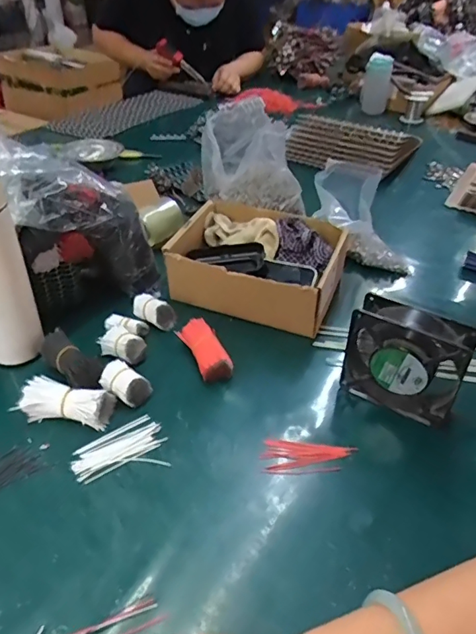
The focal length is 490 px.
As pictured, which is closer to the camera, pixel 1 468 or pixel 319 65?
pixel 1 468

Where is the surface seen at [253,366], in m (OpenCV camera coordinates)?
(0.019, 0.062, 0.607)

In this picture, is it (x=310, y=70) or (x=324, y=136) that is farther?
(x=310, y=70)

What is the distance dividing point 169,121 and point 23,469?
3.607 feet

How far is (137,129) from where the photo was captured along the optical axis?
1364 mm

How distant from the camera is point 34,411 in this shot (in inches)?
20.61

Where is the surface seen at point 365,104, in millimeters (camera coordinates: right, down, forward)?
(421, -705, 1615)

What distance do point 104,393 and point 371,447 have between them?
315 mm

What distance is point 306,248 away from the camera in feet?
2.26

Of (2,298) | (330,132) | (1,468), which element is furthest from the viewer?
(330,132)

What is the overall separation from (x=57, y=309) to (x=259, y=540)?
0.43 metres

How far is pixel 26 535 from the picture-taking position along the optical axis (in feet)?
1.42

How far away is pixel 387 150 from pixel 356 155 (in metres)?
0.07

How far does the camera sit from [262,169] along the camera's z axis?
0.71 m

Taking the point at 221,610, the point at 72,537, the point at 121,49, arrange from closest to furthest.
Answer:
the point at 221,610 → the point at 72,537 → the point at 121,49

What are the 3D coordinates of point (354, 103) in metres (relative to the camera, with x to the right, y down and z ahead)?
(0.398, -0.733, 1.674)

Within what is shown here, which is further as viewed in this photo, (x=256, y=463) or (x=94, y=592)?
(x=256, y=463)

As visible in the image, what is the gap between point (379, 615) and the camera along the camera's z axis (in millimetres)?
333

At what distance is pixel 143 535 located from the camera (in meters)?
0.43

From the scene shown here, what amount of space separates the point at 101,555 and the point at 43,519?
0.07 m

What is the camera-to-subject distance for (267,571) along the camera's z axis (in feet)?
1.35

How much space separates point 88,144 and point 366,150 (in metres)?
0.63

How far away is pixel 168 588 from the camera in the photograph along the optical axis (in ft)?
1.31
